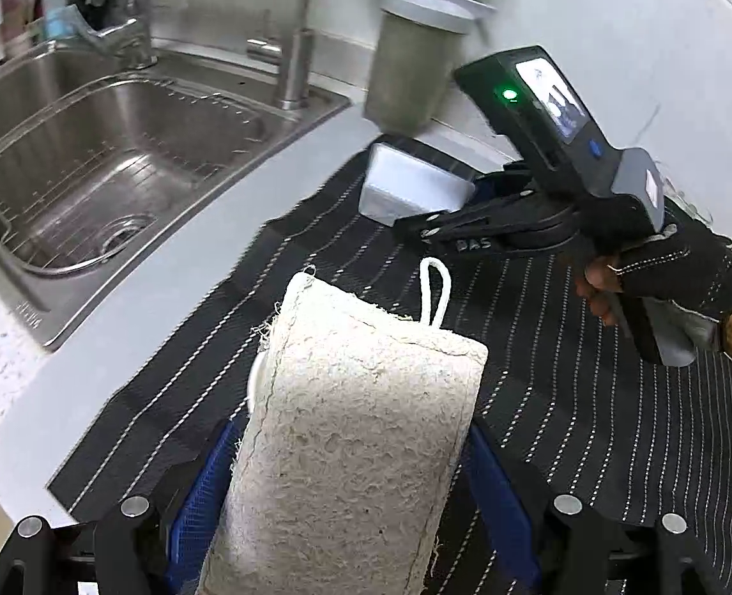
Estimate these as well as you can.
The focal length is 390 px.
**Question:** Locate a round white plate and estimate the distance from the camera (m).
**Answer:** The camera can't see the round white plate from here.

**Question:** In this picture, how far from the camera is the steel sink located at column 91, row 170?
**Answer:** 0.446 metres

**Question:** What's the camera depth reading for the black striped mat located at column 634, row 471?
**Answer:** 0.221 metres

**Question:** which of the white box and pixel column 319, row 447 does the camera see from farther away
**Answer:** the white box

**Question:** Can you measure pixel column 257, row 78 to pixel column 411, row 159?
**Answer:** 0.291 metres

